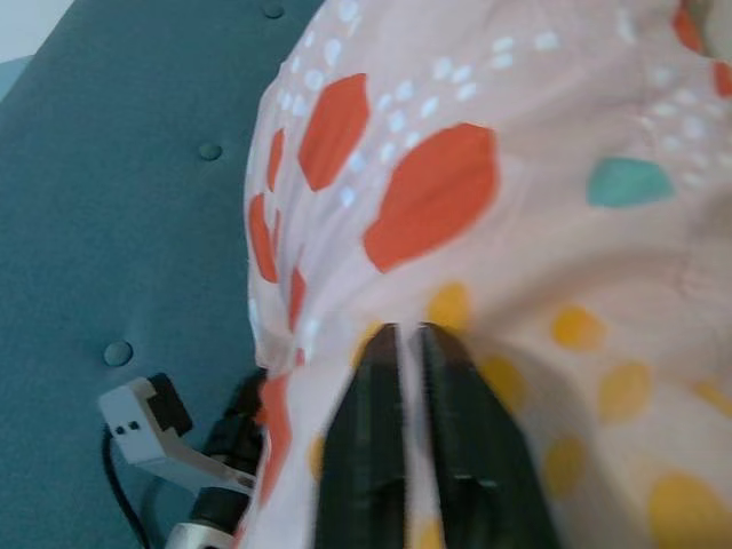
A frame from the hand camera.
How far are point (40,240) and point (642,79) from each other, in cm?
52.4 cm
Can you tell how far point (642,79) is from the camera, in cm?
14.9 cm
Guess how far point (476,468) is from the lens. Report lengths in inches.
2.7 in
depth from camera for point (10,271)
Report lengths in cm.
44.4 cm
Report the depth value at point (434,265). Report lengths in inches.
5.2 in
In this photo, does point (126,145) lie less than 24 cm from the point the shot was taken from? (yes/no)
no
